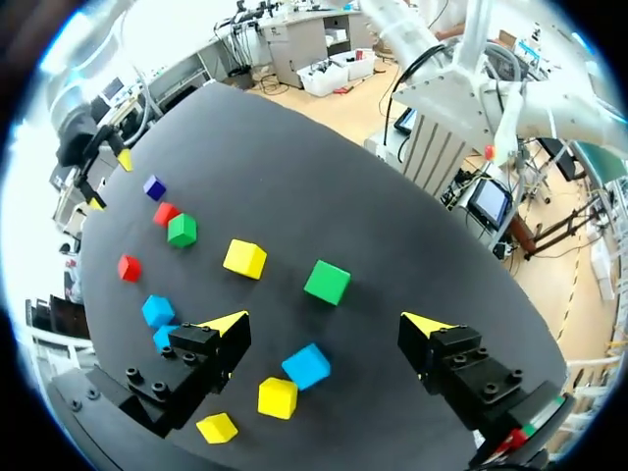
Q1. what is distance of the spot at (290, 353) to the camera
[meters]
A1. Approximately 0.181 m.

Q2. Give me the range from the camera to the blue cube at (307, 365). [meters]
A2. Approximately 0.150 m.

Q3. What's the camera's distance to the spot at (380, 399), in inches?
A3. Approximately 6.1 in.

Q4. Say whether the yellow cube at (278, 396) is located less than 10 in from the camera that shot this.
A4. Yes.

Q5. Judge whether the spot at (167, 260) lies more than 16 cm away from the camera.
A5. Yes.

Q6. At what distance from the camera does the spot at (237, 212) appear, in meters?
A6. Approximately 0.245 m.

